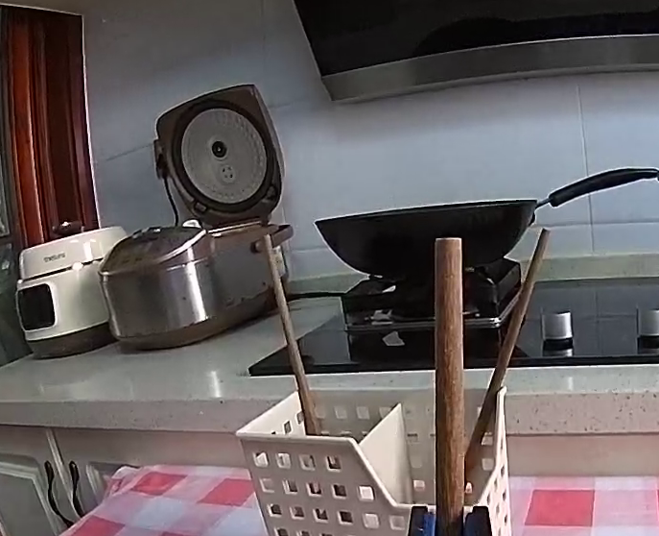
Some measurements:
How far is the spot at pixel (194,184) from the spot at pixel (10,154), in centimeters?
approx 57.9 centimeters
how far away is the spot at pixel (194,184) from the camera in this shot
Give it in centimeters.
The spot at pixel (194,184) sits about 121.2 centimeters away.
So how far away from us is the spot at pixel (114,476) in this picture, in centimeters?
70.7 centimeters or so.
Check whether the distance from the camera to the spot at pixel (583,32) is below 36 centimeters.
no
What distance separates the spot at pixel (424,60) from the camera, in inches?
Roughly 37.7 inches from the viewpoint.
